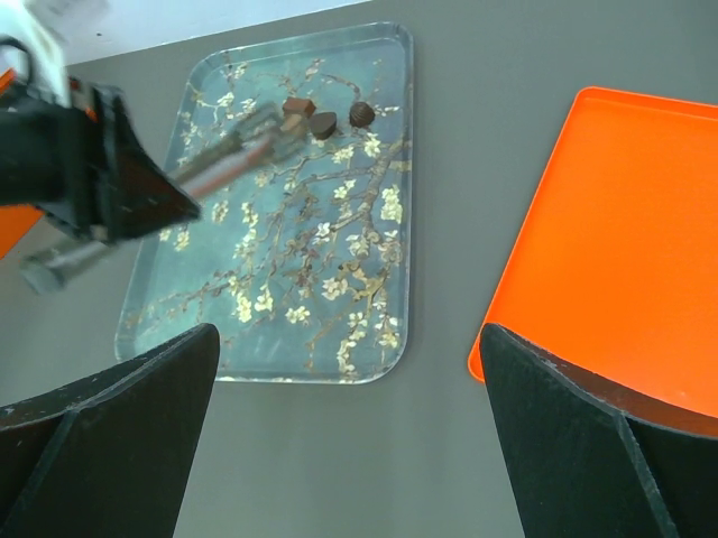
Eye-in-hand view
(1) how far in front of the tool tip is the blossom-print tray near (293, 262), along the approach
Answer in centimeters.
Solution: approx. 22 cm
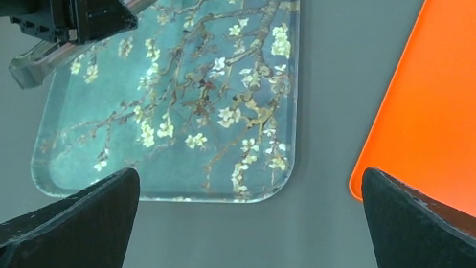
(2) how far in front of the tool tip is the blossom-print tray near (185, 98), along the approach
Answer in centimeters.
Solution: approx. 22 cm
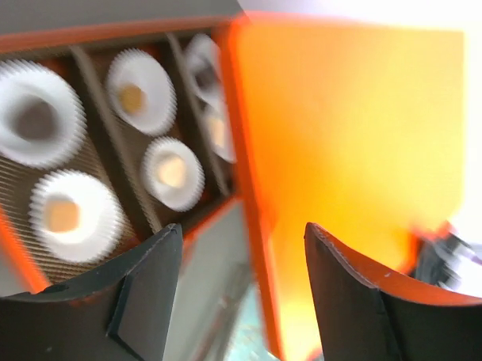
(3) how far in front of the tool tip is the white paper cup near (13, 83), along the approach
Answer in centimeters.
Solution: approx. 12 cm
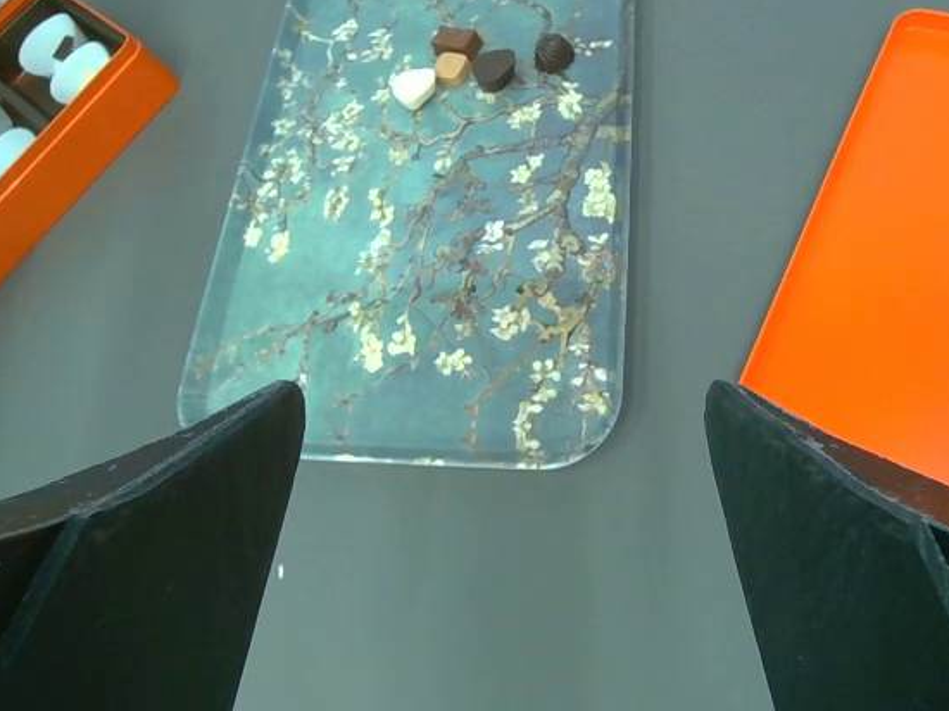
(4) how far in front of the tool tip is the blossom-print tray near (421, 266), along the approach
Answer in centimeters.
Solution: approx. 24 cm
